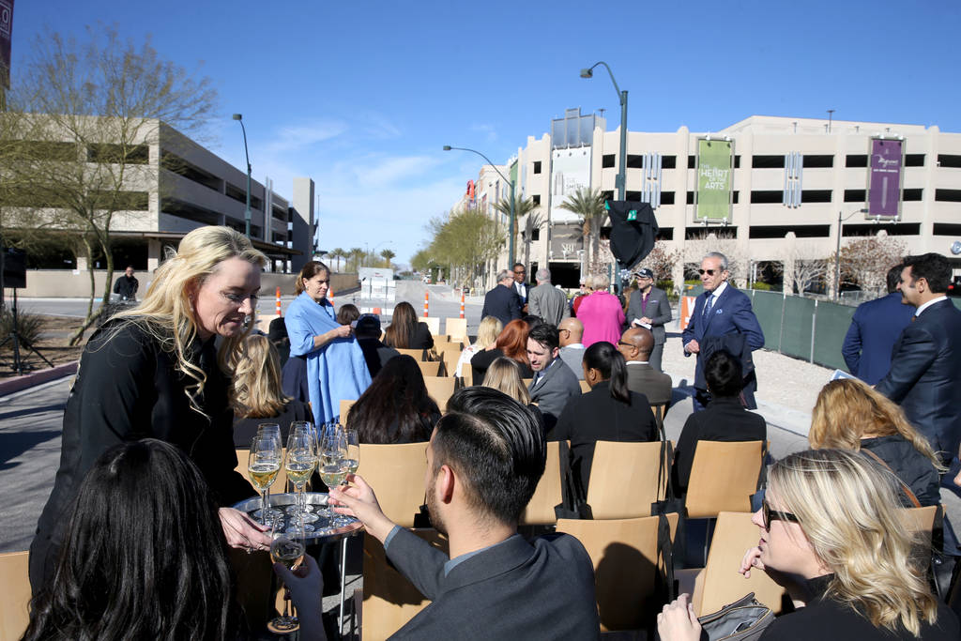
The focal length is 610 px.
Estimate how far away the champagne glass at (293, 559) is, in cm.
175.5
